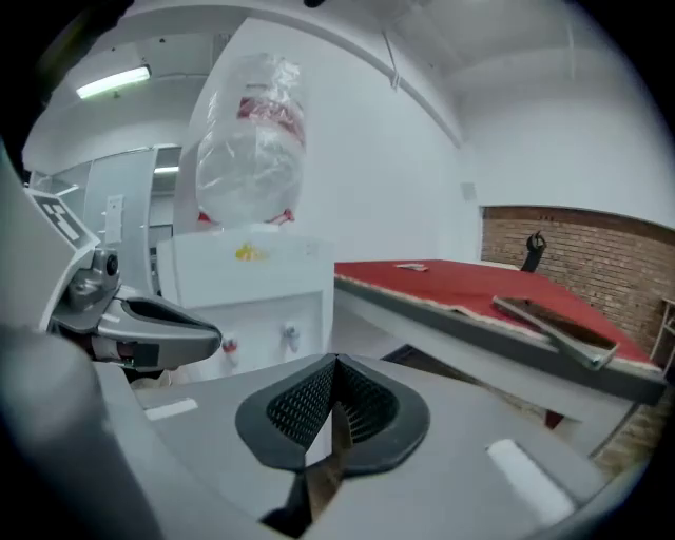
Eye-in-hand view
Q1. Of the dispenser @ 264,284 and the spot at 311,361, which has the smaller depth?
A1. The spot at 311,361

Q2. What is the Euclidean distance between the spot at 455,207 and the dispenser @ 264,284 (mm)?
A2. About 1800 millimetres

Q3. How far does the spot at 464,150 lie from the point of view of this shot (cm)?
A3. About 131 centimetres

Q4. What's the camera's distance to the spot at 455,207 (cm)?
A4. About 132 centimetres

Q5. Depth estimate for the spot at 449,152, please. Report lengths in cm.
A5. About 120 centimetres

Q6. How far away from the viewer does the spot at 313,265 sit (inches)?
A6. About 11 inches

